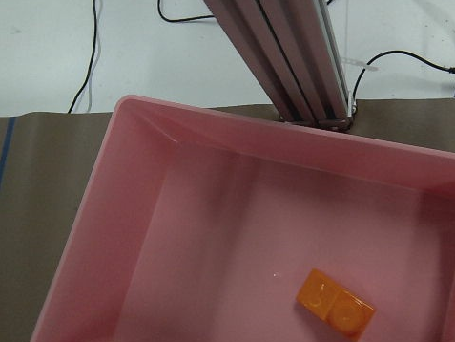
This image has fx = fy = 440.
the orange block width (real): 31 mm.
